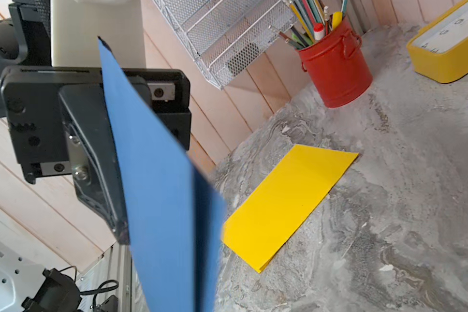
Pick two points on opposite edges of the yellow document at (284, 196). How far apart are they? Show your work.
Physical size ≈ 20.6 cm
Endpoints: (237, 254), (325, 149)
Size in pixels = √((325 - 237)² + (254 - 149)²) = 137 px
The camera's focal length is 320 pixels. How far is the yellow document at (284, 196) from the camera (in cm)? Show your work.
Distance from the camera = focal length × physical size / size in pixels = 320 × 20.6 / 137 = 48.1 cm
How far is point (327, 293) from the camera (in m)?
0.339
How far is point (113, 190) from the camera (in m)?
0.144
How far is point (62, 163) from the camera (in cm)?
19.1
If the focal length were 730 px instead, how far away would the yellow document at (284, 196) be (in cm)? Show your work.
Distance from the camera = focal length × physical size / size in pixels = 730 × 20.6 / 137 = 109.8 cm
